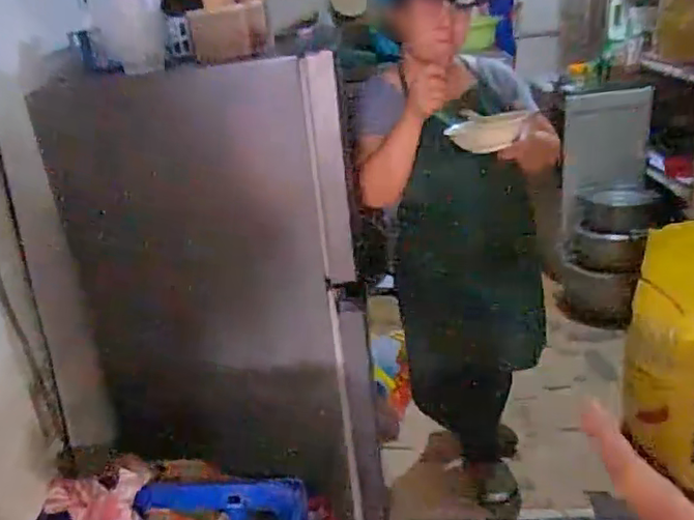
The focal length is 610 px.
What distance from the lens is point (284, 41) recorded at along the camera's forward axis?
1.389 metres

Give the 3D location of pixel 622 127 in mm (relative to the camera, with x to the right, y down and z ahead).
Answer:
(1082, -525, 2558)

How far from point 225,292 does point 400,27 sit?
713 mm

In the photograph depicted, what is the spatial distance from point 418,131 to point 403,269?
0.340 meters

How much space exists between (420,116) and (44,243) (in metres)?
0.769

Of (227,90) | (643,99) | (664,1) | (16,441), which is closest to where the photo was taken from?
(16,441)

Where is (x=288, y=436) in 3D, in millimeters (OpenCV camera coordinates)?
(-138, 410, 1419)

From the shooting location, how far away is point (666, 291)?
66.39 inches

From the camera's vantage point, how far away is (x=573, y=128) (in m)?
2.686

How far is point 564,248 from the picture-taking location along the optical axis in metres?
2.581

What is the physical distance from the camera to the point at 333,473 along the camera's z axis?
4.560 feet

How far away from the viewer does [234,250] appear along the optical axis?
1.420 m

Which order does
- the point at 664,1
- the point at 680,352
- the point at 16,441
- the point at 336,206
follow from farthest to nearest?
the point at 664,1 > the point at 680,352 > the point at 336,206 > the point at 16,441

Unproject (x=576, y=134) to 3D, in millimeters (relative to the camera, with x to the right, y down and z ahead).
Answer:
(958, -532, 2700)

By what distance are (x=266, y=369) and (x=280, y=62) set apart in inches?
27.36

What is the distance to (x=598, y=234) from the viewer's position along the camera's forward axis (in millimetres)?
2463

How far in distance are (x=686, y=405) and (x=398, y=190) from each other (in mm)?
1005

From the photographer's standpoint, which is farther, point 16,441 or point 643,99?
point 643,99

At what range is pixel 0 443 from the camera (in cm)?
81.5

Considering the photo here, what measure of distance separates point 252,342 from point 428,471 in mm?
670

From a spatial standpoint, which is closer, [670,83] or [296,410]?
[296,410]

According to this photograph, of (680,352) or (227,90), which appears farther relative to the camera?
(680,352)

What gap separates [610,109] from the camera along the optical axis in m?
2.580
